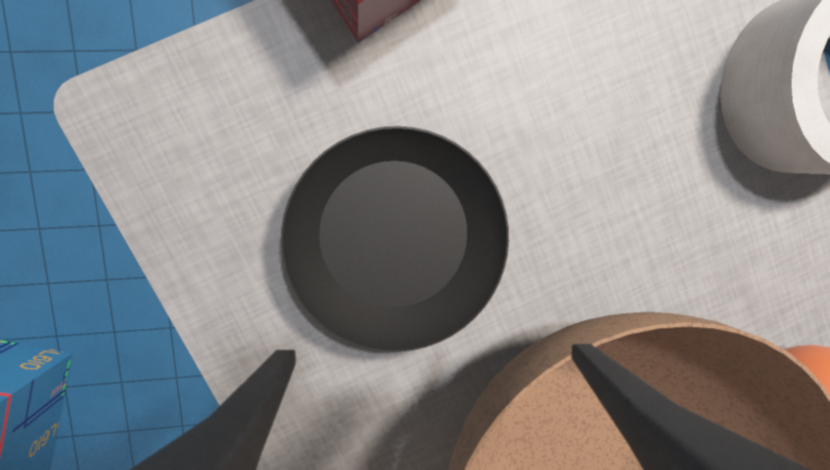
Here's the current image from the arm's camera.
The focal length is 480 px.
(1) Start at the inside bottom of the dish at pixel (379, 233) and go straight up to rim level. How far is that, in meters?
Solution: 0.024
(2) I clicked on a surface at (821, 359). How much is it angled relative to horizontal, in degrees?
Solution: 76
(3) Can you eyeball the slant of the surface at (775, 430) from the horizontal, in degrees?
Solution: 69
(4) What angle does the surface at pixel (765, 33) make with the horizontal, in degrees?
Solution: 90
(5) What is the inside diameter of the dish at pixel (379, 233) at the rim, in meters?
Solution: 0.117
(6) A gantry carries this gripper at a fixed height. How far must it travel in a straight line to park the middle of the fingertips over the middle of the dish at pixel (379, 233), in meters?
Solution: 0.014
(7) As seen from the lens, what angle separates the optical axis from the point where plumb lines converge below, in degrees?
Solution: 11
